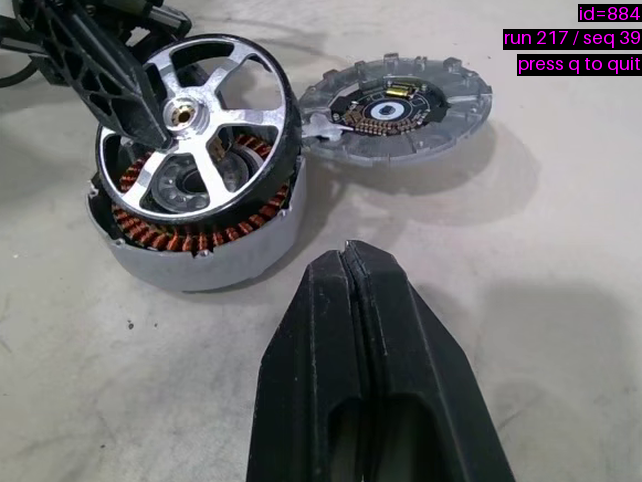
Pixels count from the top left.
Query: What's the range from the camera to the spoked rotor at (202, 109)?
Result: Maybe 160 millimetres.
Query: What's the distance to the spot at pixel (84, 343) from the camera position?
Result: 156 millimetres.
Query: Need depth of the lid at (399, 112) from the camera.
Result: About 182 millimetres from the camera.
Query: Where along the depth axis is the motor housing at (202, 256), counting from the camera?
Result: 150 millimetres from the camera.
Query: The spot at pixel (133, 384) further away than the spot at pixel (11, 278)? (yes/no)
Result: no
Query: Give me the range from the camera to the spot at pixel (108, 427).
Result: Estimated at 139 millimetres.
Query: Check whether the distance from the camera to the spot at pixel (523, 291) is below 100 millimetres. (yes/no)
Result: no
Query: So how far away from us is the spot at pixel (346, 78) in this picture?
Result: I'd say 202 millimetres.
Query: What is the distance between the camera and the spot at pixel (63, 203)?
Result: The spot at pixel (63, 203) sits about 195 millimetres away.
